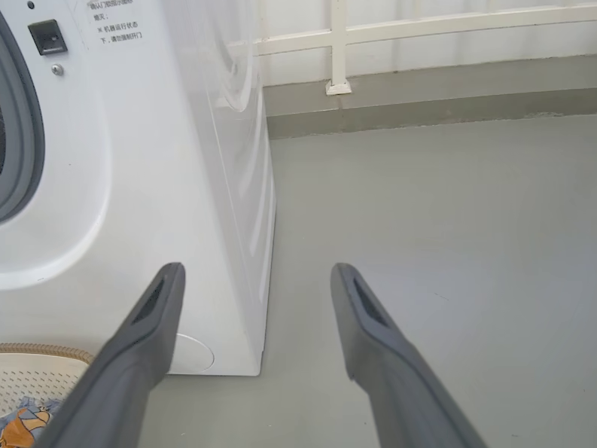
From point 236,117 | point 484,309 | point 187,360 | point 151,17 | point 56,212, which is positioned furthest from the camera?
point 484,309

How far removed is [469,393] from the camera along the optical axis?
0.48 metres

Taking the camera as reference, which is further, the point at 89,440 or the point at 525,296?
the point at 525,296

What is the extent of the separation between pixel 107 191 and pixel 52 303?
0.633 ft

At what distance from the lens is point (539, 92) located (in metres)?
0.98

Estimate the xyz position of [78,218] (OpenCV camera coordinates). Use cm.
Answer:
(-20.7, -0.5, 32.8)

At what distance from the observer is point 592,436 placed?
43.6 centimetres

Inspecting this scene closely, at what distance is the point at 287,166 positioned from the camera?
0.93 meters

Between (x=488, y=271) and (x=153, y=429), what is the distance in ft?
1.77

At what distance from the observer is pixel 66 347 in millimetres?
403

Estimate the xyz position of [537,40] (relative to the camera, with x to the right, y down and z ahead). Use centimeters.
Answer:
(66.5, -51.5, 110.4)

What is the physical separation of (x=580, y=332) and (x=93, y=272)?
1.995 ft

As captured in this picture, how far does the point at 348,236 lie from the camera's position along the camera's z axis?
71.4 centimetres

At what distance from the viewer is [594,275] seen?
60.6 centimetres

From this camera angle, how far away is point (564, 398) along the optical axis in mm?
471

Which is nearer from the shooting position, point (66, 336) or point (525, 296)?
point (66, 336)

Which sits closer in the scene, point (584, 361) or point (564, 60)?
point (584, 361)

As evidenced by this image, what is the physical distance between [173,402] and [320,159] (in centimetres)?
64.9

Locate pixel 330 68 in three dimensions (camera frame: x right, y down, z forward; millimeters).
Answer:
(91, -453, 1090)

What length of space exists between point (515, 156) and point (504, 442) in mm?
635

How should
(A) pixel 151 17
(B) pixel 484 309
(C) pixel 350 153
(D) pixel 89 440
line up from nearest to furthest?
(D) pixel 89 440
(A) pixel 151 17
(B) pixel 484 309
(C) pixel 350 153

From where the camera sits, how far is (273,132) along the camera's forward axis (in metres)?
1.03

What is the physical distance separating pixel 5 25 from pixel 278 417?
0.48m
